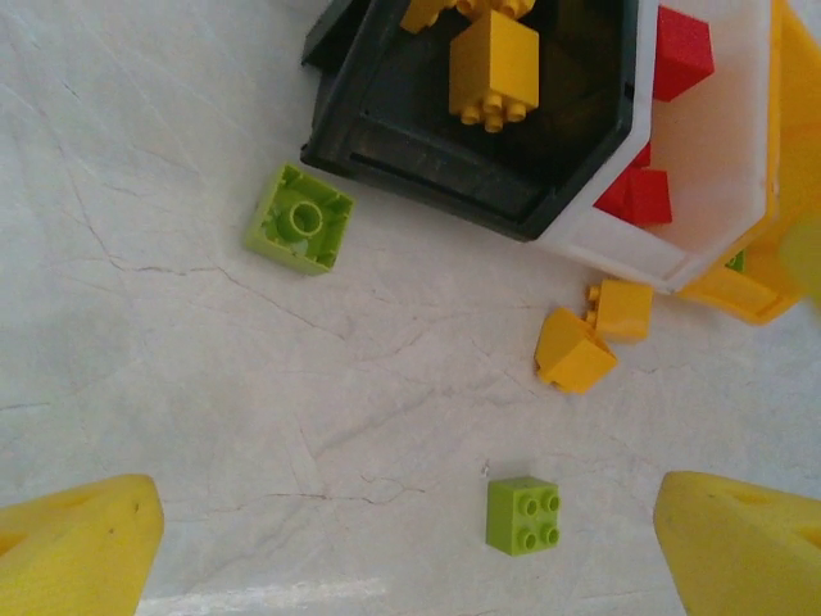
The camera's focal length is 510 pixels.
- If I poke the right side of the red lego at pixel <685, 63>, as seen in the image, does it move closer to the green brick at pixel <300, 218>?
- yes
- Does the red lego at pixel <685, 63> come after or before the image centre in a right-to-left scan?
- before
- If the white container at pixel <711, 131> had to be moved to sit on the centre marker, should it go right or left?
- left
